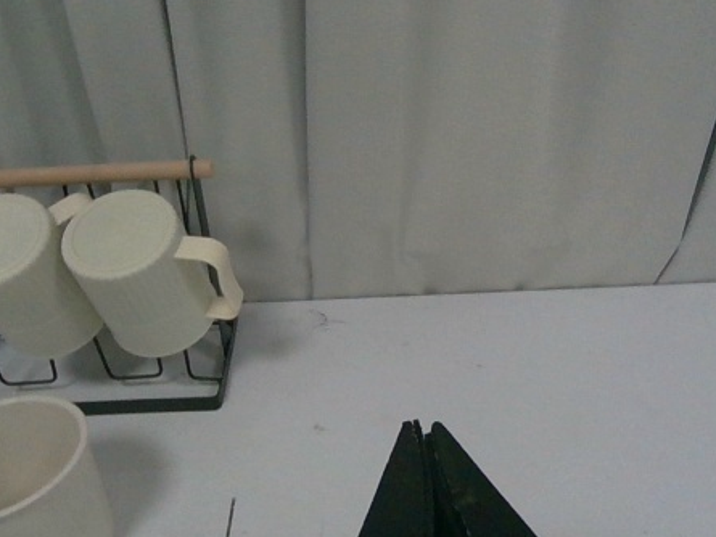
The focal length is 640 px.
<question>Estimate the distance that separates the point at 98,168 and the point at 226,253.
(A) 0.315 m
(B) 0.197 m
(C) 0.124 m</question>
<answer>C</answer>
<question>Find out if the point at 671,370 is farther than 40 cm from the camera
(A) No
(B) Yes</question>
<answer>B</answer>
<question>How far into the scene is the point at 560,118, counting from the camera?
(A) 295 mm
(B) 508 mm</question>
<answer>B</answer>
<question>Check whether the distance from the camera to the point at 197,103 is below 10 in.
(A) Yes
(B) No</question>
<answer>B</answer>
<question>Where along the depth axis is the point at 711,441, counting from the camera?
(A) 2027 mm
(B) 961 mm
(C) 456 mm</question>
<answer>C</answer>
